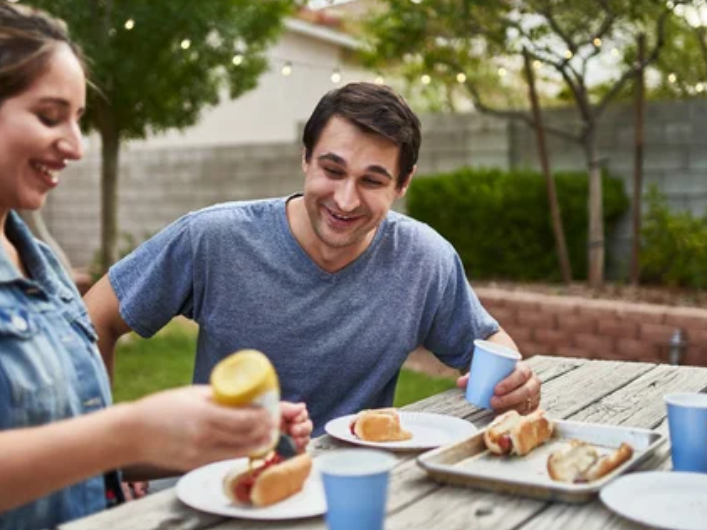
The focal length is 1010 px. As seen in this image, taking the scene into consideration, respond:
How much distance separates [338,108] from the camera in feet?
8.56

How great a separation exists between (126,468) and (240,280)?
2.05ft

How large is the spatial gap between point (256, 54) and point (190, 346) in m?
2.99

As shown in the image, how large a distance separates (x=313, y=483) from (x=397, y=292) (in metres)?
1.04

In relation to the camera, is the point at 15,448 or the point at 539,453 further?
the point at 539,453

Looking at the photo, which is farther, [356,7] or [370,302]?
[356,7]

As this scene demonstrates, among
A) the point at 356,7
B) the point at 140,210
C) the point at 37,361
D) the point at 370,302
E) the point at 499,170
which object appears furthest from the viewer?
the point at 356,7

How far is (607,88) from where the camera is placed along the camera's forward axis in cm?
888

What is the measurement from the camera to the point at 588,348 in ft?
21.6

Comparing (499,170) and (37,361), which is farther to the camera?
(499,170)

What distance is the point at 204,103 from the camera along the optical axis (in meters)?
8.81

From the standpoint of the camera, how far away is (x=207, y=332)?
8.89ft

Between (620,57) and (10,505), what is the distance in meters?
7.63

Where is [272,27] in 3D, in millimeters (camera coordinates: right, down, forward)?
(-735, -2166, 9207)

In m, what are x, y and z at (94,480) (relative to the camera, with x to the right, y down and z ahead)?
(-0.45, 0.38, 1.75)

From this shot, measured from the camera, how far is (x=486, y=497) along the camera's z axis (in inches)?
68.3

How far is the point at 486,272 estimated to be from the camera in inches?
320

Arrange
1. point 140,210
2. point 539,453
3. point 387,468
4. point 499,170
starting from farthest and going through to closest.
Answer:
point 140,210, point 499,170, point 539,453, point 387,468

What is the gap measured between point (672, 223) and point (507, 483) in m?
6.19

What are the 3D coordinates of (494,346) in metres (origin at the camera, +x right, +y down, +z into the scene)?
(0.32, 0.18, 2.30)

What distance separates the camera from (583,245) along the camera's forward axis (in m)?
8.04

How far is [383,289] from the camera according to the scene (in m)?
2.70

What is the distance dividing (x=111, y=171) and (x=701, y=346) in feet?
16.9
